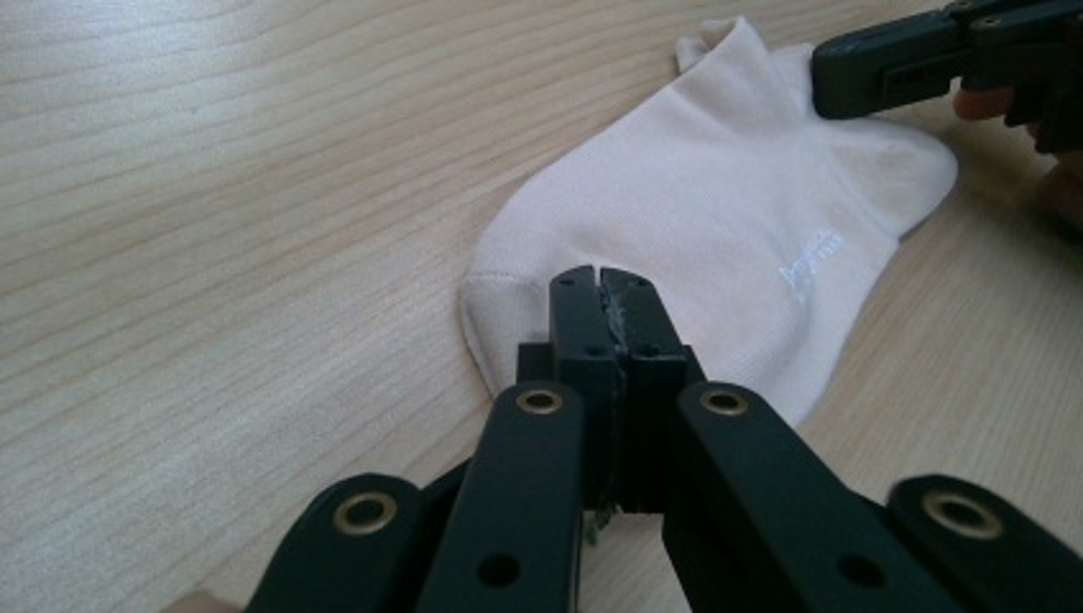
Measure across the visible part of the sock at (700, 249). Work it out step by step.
Actual size ≈ 8.5 cm
Edge pixels: (559, 161), (845, 340)
Size in pixels = sqrt((845 - 559)^2 + (340 - 161)^2) = 337 px
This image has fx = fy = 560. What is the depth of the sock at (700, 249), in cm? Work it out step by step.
Distance from the camera = focal length * actual size / size in pixels = 560 * 8.5 / 337 = 14.1 cm
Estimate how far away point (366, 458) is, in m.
0.097
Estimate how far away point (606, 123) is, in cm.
16.3
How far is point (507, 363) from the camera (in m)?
0.100
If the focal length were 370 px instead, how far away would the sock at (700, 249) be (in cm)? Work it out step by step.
Distance from the camera = focal length * actual size / size in pixels = 370 * 8.5 / 337 = 9.3 cm
